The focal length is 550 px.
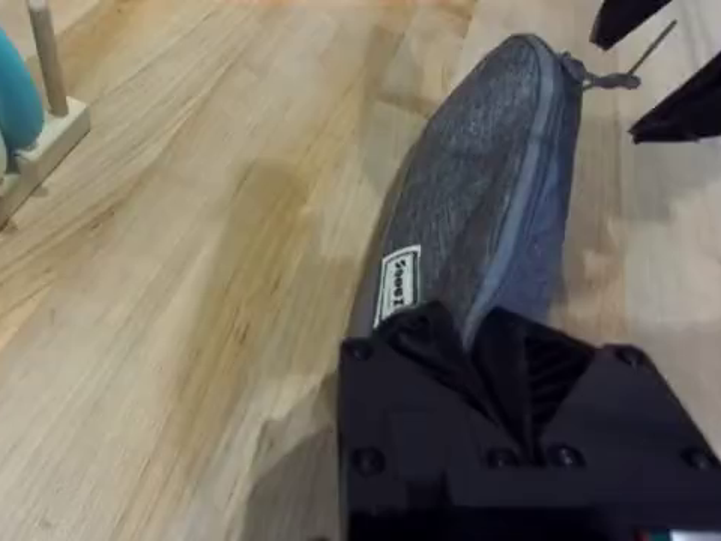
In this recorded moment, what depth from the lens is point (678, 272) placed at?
1.184 feet

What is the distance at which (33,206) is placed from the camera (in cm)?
24.3

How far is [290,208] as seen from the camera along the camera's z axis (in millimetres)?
291

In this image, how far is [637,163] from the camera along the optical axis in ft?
1.375

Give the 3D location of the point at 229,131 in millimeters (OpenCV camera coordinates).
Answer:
(-75, -79, 308)

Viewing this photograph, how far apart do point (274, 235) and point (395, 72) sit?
179 millimetres

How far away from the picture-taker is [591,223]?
0.362 meters

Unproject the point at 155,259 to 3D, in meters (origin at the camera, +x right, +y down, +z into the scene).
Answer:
(-0.095, -0.005, 0.248)

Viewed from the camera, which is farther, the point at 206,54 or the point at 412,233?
the point at 206,54

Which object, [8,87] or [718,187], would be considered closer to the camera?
[8,87]

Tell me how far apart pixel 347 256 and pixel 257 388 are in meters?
0.088

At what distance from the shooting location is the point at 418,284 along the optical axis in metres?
0.226

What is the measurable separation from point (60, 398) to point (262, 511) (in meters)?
0.088

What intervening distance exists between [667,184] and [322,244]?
28.2cm

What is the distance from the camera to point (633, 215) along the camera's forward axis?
1.248 feet

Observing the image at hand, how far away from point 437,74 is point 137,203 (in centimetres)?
24.4

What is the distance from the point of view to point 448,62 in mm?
418

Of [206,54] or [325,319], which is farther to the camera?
[206,54]

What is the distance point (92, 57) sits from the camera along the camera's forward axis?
0.307 meters

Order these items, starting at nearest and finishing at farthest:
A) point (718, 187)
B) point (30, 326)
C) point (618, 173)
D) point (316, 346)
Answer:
point (30, 326) < point (316, 346) < point (618, 173) < point (718, 187)

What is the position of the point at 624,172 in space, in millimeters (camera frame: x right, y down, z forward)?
(189, -71, 408)

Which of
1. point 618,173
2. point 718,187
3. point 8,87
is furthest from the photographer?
point 718,187

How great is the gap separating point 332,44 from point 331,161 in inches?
4.54
